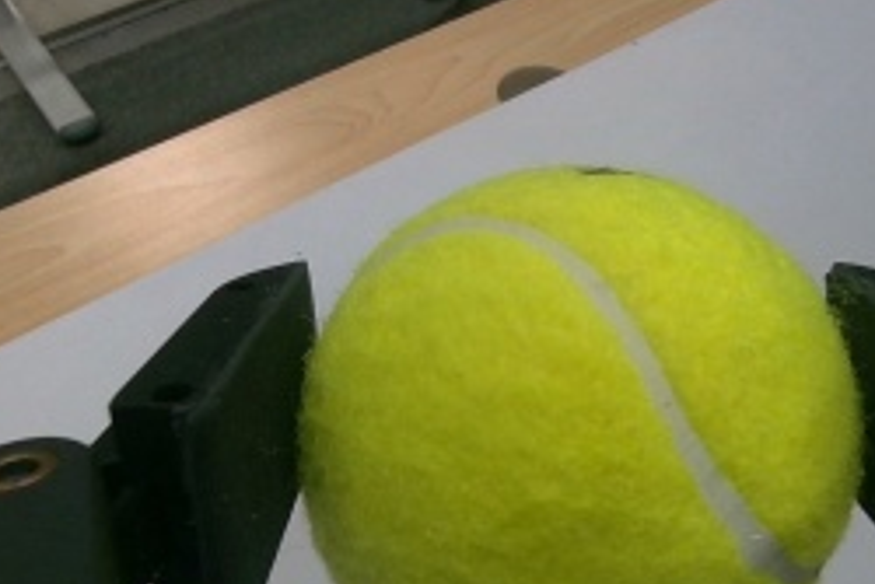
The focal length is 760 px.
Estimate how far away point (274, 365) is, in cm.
9.3
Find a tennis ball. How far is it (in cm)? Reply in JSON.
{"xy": [582, 407], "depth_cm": 7.7}
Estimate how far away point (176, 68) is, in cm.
144.9
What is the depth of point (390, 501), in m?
0.08
